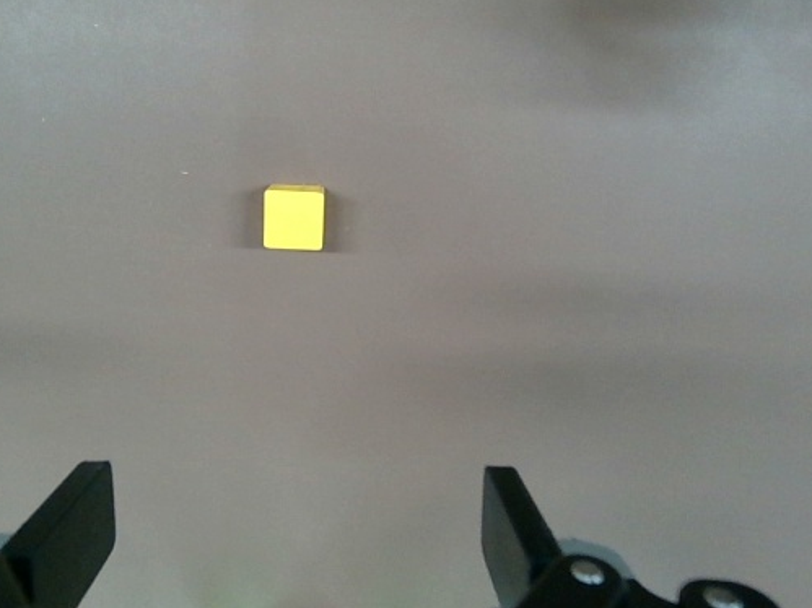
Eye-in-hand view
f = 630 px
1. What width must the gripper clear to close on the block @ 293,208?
2.0 inches
